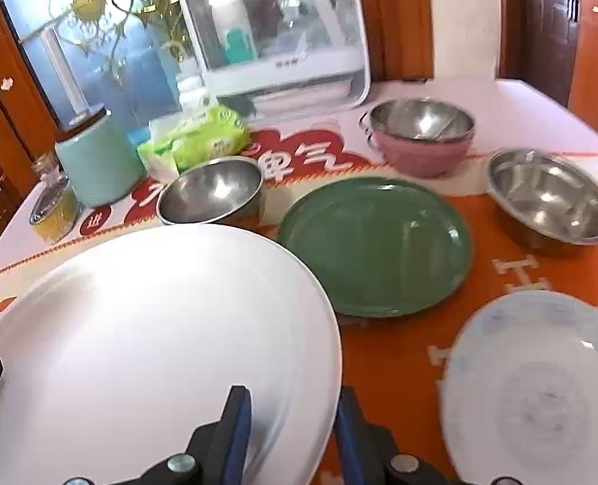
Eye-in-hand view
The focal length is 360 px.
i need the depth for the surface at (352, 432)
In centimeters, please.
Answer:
8.2 cm
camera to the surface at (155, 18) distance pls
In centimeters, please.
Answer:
52.6 cm
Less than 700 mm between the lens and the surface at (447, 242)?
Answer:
yes
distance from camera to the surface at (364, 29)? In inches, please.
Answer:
18.1 in
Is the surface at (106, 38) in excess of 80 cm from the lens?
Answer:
no
